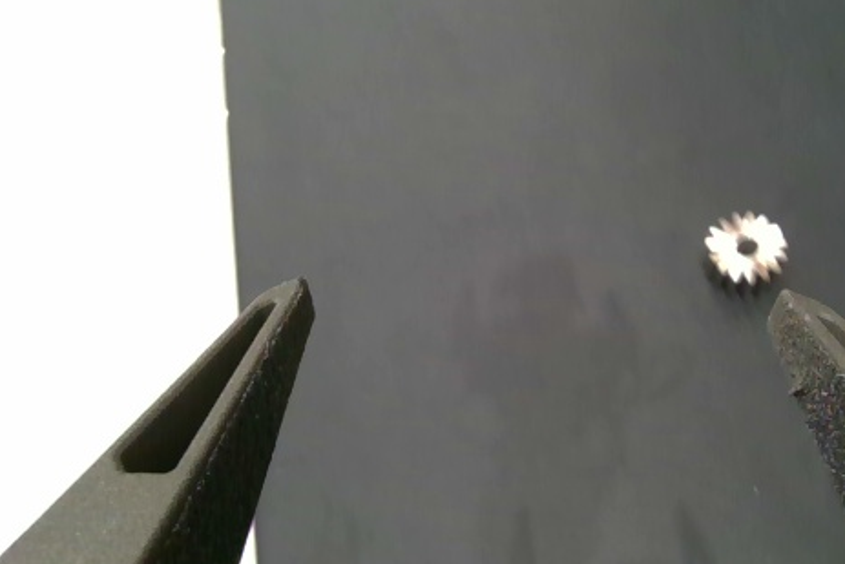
What's the range from the camera to the smaller gear seen at (745, 243) (inches)?
By my estimate, the smaller gear seen at (745, 243) is 16.2 inches from the camera.
How wide does the hand have to open to take the smaller gear seen at (745, 243) (inches)?
The true width of the smaller gear seen at (745, 243) is 2.0 inches.
